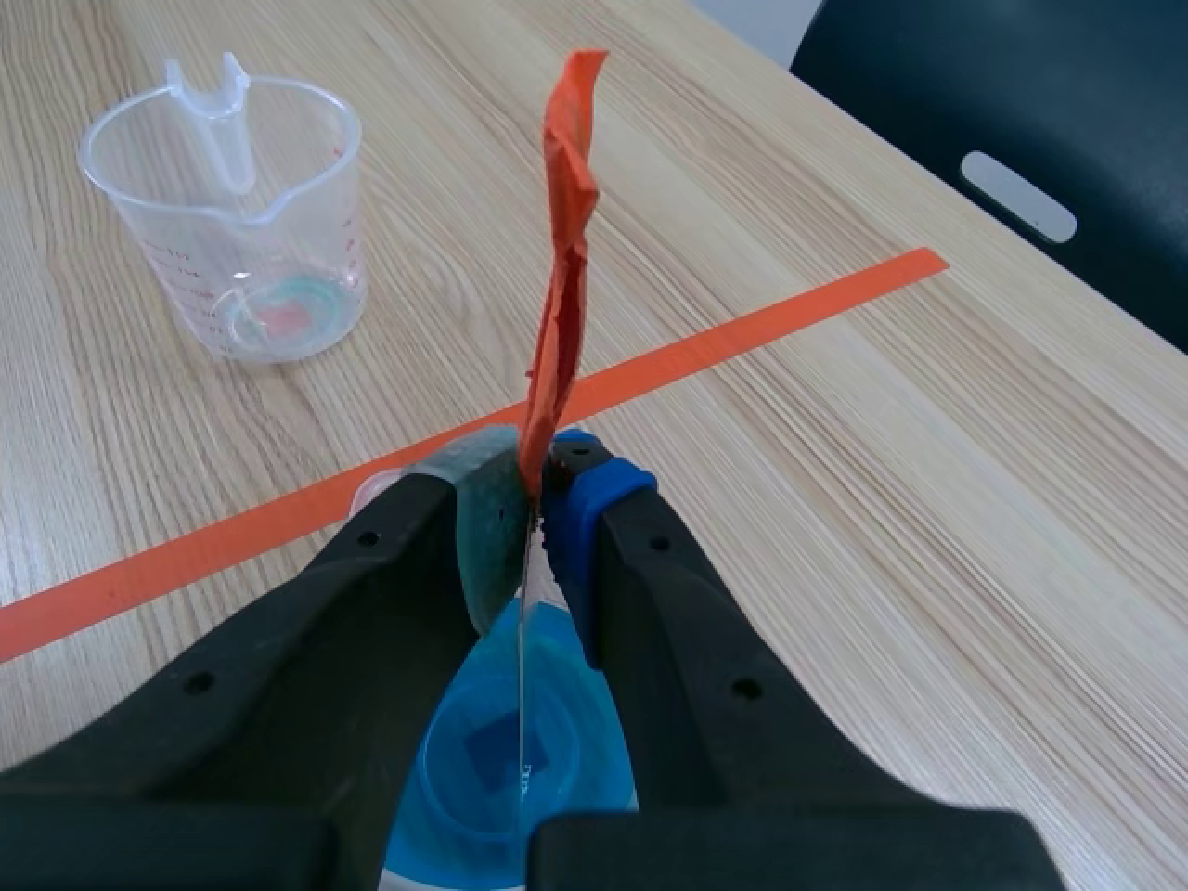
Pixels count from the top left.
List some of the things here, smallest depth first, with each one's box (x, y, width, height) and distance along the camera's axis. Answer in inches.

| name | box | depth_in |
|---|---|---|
| clear plastic measuring cup | [80, 54, 286, 308] | 12.4 |
| dark plastic chair | [791, 0, 397, 349] | 20.4 |

